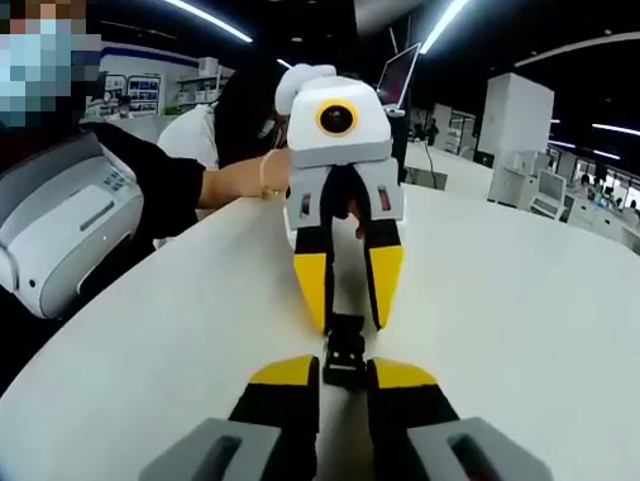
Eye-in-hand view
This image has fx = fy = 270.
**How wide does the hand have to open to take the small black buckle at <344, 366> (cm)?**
2.1 cm

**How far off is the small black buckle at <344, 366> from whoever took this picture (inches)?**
5.1 in

